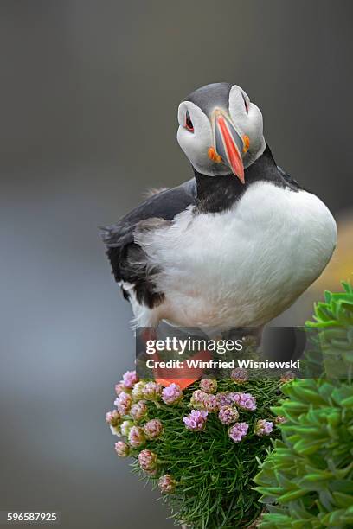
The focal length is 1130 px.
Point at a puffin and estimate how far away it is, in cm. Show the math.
Position in the image: (221, 226)
Endpoints: (187, 327), (259, 111)
Span in pixels = √((259 − 187)² + (327 − 111)²) = 228 px
Actual span ≈ 14.0 cm
Depth = focal length × actual span ÷ span in pixels = 1130 × 14.0 ÷ 228 = 69.4 cm
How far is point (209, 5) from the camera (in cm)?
97.1
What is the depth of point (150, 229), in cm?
73.2
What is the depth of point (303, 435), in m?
0.524
